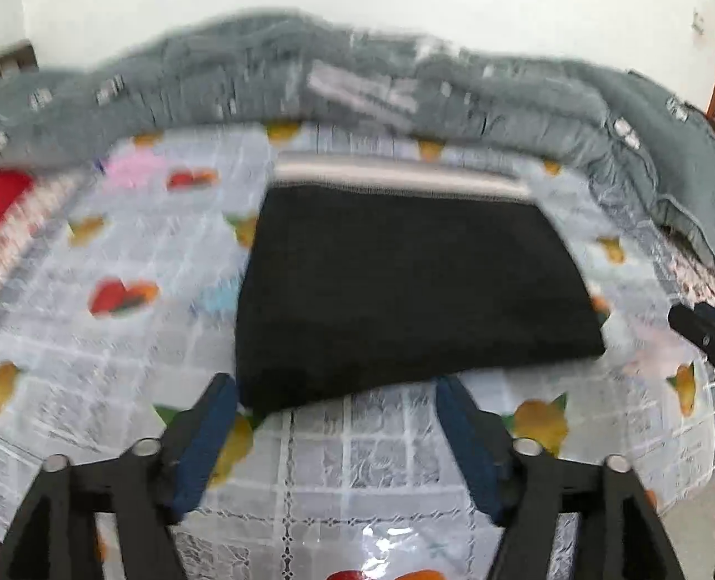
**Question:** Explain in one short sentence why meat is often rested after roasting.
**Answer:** Resting helps the meat keep more of its juices when it is cut.

**Question:** Can you tell me whether the rumpled grey blanket near column 342, row 77 or the black pants near column 409, row 288 is closer to the camera? Reply in plain English.
**Answer:** The black pants are closer to the camera.

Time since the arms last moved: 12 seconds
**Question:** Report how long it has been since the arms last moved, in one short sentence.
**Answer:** The arms last moved 12 seconds ago.

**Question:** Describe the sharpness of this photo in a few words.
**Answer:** Soft and somewhat blurry

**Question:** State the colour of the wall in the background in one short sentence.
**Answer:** The wall is white.

**Question:** How far is the fruit-print plastic sheet near column 342, row 466 from where the picture was taken? Reply in plain English.
**Answer:** Roughly 20.6 centimetres.

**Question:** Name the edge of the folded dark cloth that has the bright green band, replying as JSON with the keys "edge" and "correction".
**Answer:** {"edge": "far edge", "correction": "The band is whitish, not bright green."}

**Question:** Distance of pixel column 381, row 92 from the lens? Reply in plain English.
**Answer:** Close to 46.5 centimetres.

